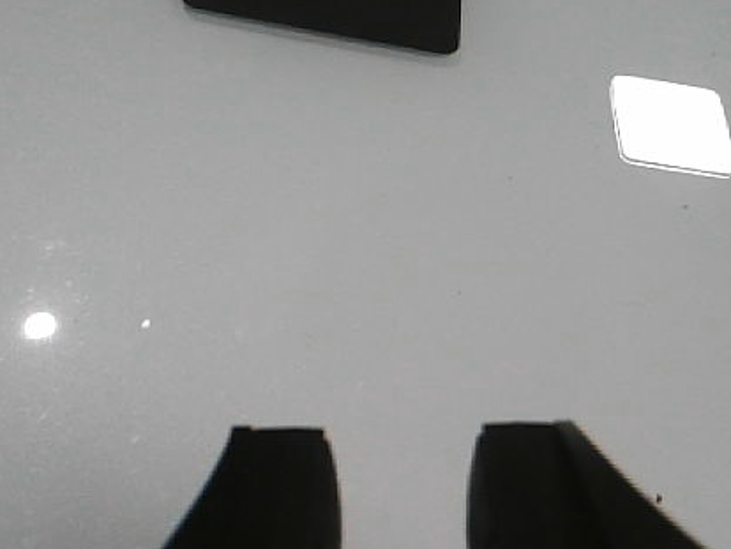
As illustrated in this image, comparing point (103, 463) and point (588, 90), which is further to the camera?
point (588, 90)

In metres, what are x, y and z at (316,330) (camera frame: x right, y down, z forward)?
(-0.022, 0.025, 0.388)

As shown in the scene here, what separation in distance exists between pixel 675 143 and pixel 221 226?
0.264 m

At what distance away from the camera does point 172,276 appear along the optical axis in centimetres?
39.3

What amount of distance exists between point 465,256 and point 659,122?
0.546 ft

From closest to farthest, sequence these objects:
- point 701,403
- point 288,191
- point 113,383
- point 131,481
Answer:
point 131,481 → point 113,383 → point 701,403 → point 288,191

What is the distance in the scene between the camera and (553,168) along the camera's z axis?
0.469 meters

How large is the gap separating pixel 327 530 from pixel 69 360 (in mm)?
291

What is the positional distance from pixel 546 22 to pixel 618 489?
0.496 meters

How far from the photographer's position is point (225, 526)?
0.087 m

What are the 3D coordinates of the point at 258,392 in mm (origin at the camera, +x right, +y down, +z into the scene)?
(-45, 49, 366)

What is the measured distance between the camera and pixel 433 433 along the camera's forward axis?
367mm

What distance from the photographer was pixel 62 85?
451mm

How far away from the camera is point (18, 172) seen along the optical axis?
16.30 inches

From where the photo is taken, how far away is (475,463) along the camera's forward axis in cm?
11.0

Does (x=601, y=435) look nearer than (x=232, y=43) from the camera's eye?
Yes

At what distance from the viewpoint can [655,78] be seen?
52.8cm

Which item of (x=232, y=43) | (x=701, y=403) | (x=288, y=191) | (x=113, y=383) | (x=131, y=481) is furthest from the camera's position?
(x=232, y=43)

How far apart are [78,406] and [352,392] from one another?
11.0 centimetres

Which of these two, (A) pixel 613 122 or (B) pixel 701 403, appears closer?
(B) pixel 701 403

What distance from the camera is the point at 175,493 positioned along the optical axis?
337 millimetres

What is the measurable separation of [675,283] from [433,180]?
0.132 metres

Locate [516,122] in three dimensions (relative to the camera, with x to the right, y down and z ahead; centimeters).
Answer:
(8.5, -8.6, 48.6)
